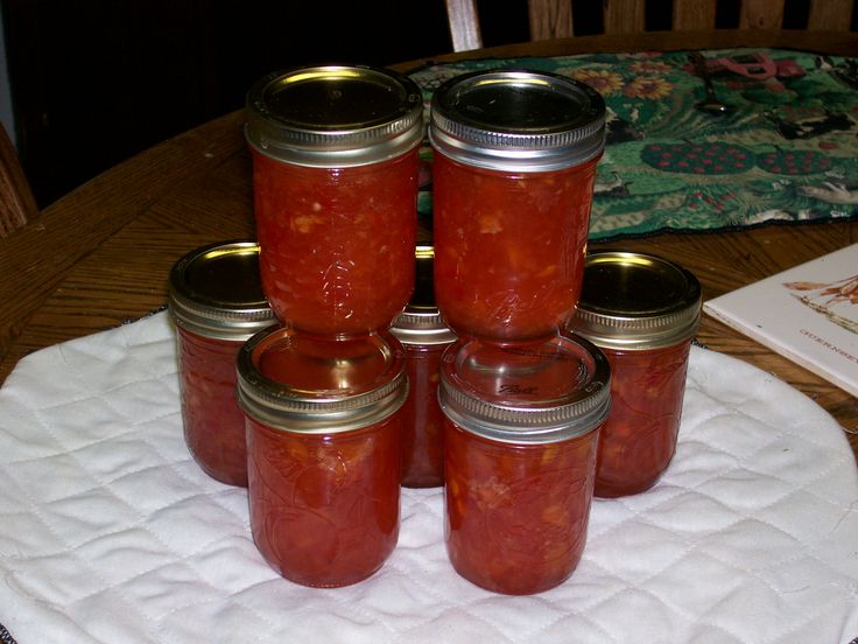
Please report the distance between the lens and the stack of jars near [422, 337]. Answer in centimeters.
About 81.2 cm from the camera.

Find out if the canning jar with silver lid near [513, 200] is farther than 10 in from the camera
yes

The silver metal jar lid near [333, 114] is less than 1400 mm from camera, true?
yes

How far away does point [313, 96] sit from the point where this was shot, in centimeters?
It's about 76.7 cm away.

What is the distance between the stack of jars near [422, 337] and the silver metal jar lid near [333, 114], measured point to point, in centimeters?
It's about 12.0 cm.

